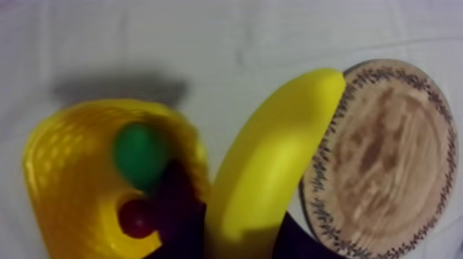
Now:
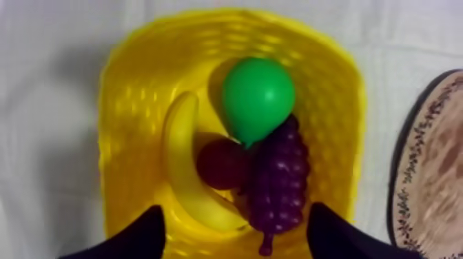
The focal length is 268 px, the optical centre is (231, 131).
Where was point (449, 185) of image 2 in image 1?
[377, 181]
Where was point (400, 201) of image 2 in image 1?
[316, 209]
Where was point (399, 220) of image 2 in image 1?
[322, 226]
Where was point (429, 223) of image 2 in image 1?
[362, 221]
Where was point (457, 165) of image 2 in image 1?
[383, 159]
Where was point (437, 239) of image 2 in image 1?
[379, 233]
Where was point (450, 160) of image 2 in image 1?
[372, 157]
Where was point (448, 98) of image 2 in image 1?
[351, 97]
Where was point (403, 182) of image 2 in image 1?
[314, 191]
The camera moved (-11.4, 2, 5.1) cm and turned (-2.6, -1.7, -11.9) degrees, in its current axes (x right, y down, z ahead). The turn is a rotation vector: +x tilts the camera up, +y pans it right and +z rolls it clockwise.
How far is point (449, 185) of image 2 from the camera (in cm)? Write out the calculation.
In image 1: (377, 181)
Lens distortion: too large to triangulate
Estimated depth ≈ 28.5 cm
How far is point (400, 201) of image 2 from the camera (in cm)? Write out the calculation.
In image 1: (316, 209)
Lens distortion: too large to triangulate
Estimated depth ≈ 28.0 cm
